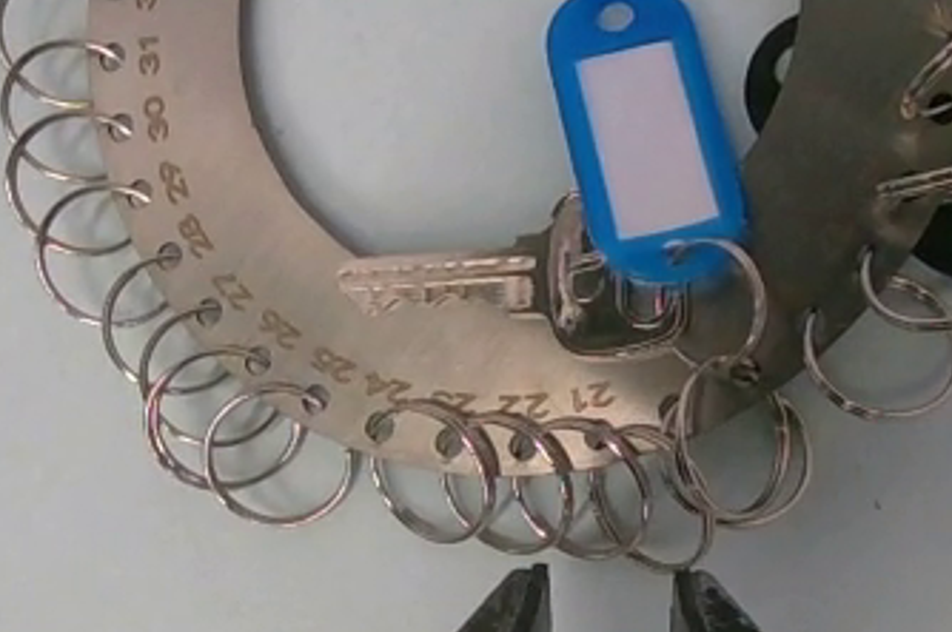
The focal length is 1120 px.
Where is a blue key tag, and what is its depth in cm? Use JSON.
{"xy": [651, 149], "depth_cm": 16.0}
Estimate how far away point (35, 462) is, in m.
0.187
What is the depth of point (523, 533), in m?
0.173
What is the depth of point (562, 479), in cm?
16.9
